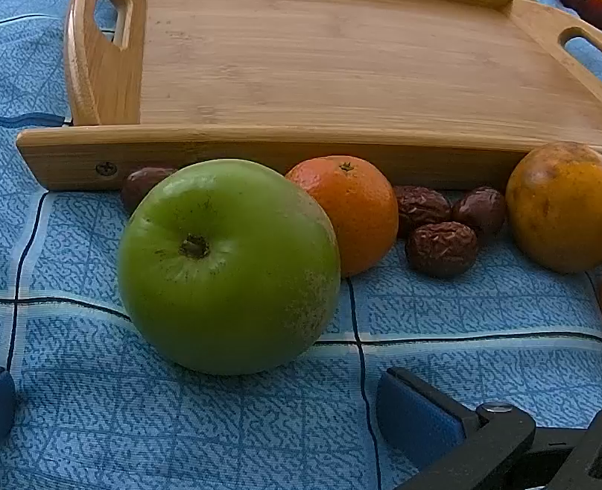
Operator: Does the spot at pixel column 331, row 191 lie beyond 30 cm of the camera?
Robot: No
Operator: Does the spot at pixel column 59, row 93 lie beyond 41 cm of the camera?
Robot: No
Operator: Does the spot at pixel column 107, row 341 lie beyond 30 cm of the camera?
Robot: No
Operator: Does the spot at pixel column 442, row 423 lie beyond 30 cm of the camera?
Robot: No
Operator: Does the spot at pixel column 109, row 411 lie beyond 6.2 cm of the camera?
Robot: Yes
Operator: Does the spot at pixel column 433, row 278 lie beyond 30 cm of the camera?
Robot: No
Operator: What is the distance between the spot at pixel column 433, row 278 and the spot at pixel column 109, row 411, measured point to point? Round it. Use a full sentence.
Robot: The 3D distance between the spot at pixel column 433, row 278 and the spot at pixel column 109, row 411 comes to 12 cm.
